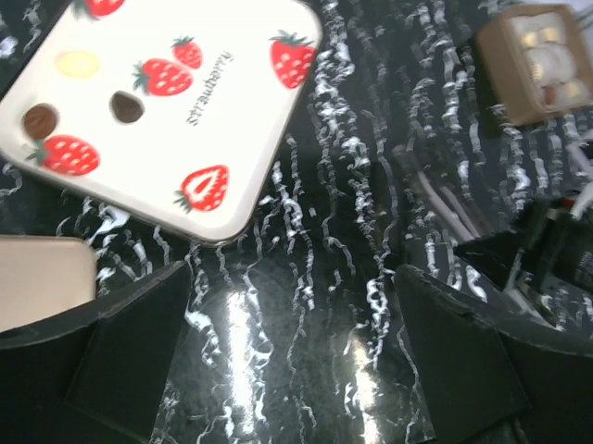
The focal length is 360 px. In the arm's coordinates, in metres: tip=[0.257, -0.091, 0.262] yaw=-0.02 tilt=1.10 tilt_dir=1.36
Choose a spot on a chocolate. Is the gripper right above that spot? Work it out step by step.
Chocolate: at (40, 120)
Where the gripper would land: (210, 287)
Error right in the image ≈ -0.173 m
Error up in the image ≈ 0.154 m
Image right, in the arm's axes = (cos(yaw), sin(yaw)) = (cos(-0.02), sin(-0.02)) = (1.000, -0.020)
Image up, in the arm's axes = (-sin(yaw), cos(yaw)) = (0.020, 1.000)
Move = error right * image right + error up * image up = -0.173 * (1.000, -0.020) + 0.154 * (0.020, 1.000) = (-0.170, 0.157) m
Goal = tip + move = (0.257, -0.091) + (-0.170, 0.157) = (0.087, 0.066) m
Length of the move = sqrt((-0.170)^2 + 0.157^2) = 0.231 m
Lined up (within 0.02 m)? 0.231 >= 0.02, so no
